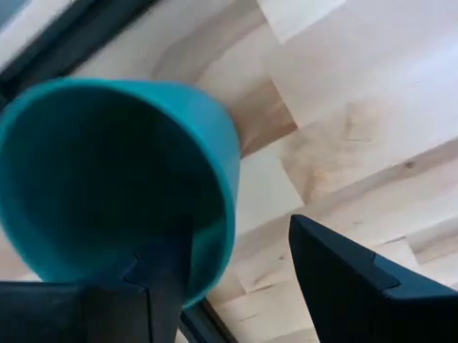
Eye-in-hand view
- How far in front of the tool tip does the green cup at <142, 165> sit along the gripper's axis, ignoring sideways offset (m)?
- Something like 0.074 metres.
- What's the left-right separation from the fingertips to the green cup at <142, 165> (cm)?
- It's 5.0 centimetres to the left.
